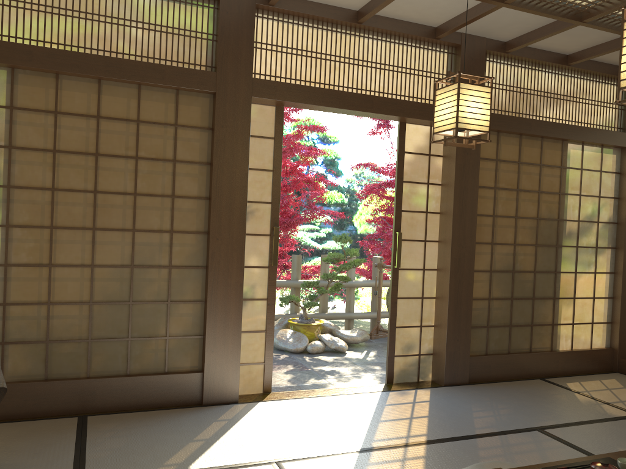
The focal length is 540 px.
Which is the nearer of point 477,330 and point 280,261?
point 477,330

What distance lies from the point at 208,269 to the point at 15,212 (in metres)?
1.28

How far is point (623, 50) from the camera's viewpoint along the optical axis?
1.95 meters

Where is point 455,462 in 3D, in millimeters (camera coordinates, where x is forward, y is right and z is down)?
(3091, 811, 1302)

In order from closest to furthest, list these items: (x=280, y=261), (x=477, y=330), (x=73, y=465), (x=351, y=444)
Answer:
(x=73, y=465) → (x=351, y=444) → (x=477, y=330) → (x=280, y=261)

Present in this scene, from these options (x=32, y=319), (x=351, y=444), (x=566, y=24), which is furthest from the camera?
(x=566, y=24)

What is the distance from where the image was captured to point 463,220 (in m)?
4.63

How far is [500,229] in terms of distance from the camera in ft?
16.1

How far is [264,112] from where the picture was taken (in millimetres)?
4157

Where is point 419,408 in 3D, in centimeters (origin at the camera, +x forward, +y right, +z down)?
(400, 79, 128)

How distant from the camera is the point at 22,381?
137 inches

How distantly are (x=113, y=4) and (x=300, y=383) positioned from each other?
335 centimetres

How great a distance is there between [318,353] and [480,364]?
187cm

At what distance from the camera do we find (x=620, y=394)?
15.0 feet

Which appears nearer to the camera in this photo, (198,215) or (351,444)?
(351,444)

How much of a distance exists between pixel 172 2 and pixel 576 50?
3.52 meters

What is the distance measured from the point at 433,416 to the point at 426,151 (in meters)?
2.19

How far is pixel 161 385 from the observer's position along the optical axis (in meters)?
3.79

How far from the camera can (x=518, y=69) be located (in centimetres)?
490

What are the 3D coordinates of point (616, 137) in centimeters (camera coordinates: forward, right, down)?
(526, 295, -94)

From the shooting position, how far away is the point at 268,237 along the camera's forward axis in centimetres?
420

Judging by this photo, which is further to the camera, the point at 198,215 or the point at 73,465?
the point at 198,215

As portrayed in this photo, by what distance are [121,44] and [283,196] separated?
12.7 feet
